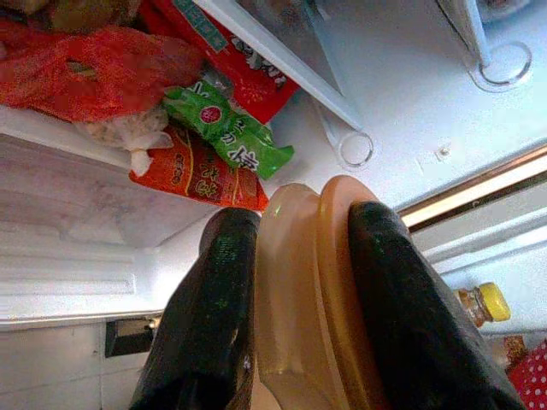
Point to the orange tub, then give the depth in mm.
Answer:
(312, 281), 73 mm

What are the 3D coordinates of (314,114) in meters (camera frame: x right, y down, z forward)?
(0.054, -0.129, 0.498)

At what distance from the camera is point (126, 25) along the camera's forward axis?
33.9 centimetres

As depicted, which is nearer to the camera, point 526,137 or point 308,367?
point 308,367

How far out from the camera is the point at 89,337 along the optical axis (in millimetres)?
616

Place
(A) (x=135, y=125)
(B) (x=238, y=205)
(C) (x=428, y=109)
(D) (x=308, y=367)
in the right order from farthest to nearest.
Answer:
(B) (x=238, y=205)
(C) (x=428, y=109)
(A) (x=135, y=125)
(D) (x=308, y=367)

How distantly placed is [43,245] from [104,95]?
334 millimetres

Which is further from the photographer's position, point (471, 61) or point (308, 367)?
point (471, 61)

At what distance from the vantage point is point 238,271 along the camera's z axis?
0.219 feet

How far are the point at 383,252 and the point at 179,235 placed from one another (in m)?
0.605

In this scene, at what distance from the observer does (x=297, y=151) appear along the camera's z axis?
0.511 m

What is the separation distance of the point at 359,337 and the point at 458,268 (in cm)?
37.8

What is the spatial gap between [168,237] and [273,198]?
587 millimetres

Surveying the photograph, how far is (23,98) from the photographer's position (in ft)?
1.005

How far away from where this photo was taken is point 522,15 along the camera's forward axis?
0.369 meters

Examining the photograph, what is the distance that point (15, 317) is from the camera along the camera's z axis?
482 mm

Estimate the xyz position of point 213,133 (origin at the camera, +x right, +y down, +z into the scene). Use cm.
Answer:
(-7.7, -8.5, 41.6)

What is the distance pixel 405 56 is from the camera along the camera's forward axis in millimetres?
435
